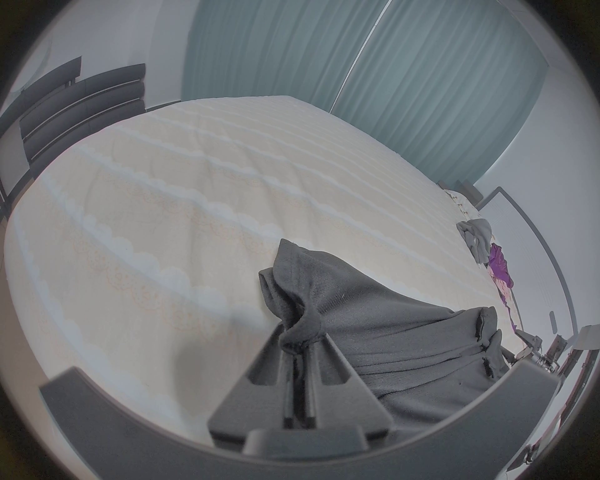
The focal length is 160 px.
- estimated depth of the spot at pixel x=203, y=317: 9 centimeters
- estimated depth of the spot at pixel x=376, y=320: 13 centimeters
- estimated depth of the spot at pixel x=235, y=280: 11 centimeters
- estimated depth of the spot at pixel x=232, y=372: 8 centimeters
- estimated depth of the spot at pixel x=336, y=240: 18 centimeters
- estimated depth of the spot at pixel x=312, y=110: 76 centimeters
